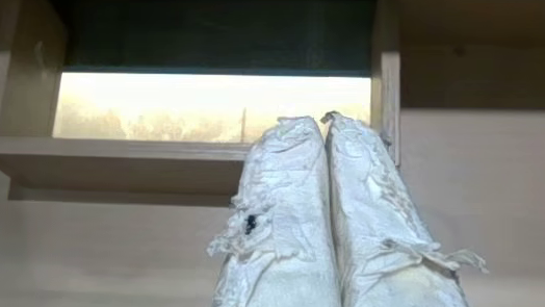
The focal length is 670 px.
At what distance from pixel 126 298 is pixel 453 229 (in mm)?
342

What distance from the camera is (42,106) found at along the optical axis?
2.392ft

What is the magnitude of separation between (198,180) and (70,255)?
160 mm

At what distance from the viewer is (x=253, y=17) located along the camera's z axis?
798mm

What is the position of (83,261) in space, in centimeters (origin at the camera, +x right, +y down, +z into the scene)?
(-19.5, 11.2, 68.7)

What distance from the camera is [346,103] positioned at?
2.509 ft

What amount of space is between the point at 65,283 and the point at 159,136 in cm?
18.7

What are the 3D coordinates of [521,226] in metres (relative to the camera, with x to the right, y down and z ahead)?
(0.255, 0.075, 0.689)

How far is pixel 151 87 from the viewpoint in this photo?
775 millimetres

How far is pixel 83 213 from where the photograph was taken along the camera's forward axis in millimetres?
703

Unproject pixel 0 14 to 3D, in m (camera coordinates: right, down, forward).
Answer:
(-0.290, -0.148, 0.719)

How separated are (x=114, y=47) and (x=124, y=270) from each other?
270 mm

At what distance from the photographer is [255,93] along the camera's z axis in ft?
2.51

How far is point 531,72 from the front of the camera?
74.8cm

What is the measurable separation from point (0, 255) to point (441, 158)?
1.557ft

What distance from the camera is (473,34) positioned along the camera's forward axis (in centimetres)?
74.2

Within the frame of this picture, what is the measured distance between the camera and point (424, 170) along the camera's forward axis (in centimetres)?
71.6

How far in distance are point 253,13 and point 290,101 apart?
0.396 ft
